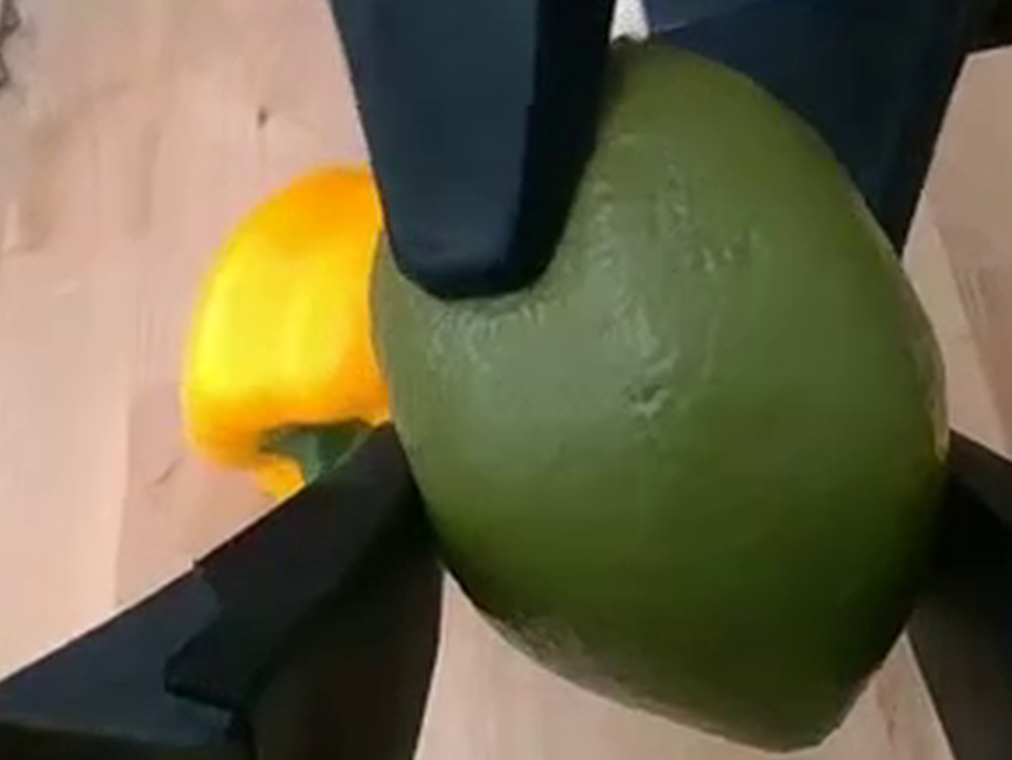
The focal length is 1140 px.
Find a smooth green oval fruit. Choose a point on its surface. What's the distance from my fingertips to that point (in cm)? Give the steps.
Where the fingertips would meet: at (671, 498), depth ≈ 11.0 cm
Smooth green oval fruit: at (670, 415), depth ≈ 7.6 cm
Forward = object depth - fingertip depth = 7.6 - 11.0 = -3.4 cm
Right of the fingertips ≈ -0.3 cm
Down from the fingertips ≈ -1.1 cm
Total distance = √(forward² + right² + down²) = √((-3.4)² + (-0.3)² + (-1.1)²) = 3.6 cm
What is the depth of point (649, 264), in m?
0.078
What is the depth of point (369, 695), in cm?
7.9
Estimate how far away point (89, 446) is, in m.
0.316
